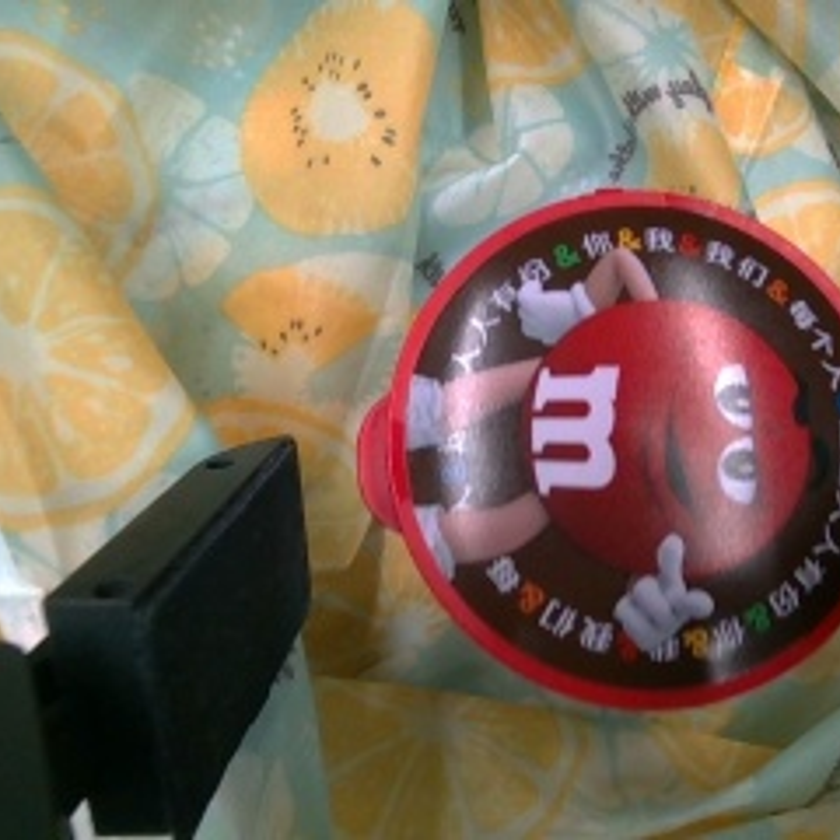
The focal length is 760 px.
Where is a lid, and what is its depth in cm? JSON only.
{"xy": [628, 439], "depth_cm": 8.9}
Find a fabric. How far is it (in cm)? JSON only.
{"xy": [201, 180], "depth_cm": 15.2}
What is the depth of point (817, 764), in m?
0.126
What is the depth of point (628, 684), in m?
0.087
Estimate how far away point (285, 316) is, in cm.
14.7
